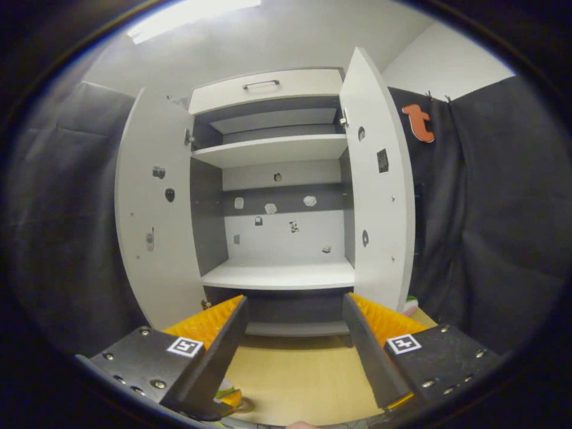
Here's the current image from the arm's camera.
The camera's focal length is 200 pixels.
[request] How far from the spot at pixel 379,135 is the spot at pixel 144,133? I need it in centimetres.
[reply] 46.9 centimetres
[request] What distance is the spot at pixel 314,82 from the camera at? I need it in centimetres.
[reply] 46.7 centimetres
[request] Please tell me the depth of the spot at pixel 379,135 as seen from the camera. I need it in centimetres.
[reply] 26.7 centimetres
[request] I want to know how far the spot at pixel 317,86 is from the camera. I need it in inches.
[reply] 18.4 inches
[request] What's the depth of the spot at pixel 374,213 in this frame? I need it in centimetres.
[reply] 33.9 centimetres
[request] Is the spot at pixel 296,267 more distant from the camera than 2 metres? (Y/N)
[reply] N
